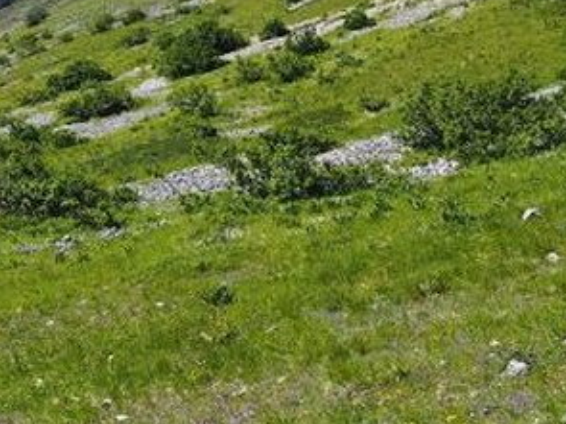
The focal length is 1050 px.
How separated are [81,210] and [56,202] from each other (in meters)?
1.96

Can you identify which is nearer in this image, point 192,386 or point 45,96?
point 192,386

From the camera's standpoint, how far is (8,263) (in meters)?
33.5

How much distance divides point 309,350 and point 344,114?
29.0 meters

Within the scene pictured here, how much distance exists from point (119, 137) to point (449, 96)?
21.9m

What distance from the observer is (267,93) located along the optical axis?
5671cm

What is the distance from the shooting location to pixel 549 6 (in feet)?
171

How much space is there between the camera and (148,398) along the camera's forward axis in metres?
18.0

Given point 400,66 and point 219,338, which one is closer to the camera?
point 219,338

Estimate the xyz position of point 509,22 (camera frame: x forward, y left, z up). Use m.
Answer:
(52.81, -11.33, 9.52)

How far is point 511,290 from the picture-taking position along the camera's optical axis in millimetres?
20071

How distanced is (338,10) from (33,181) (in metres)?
36.9

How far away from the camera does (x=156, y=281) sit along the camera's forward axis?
90.7ft

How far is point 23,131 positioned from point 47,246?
27.9m

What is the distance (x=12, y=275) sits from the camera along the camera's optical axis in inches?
1244

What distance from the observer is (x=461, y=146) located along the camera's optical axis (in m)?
35.4

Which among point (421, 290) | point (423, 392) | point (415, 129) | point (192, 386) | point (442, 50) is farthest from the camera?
point (442, 50)

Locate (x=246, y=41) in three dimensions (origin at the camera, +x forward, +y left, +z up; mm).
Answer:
(76059, 2664, 12406)

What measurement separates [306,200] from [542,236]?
12372mm

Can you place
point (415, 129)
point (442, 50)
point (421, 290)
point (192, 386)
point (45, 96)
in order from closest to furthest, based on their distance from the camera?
point (192, 386) → point (421, 290) → point (415, 129) → point (442, 50) → point (45, 96)

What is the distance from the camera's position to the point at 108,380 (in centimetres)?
1927

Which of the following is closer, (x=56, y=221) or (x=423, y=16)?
(x=56, y=221)

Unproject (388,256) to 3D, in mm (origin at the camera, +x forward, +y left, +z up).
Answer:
(24608, -2472, -1036)
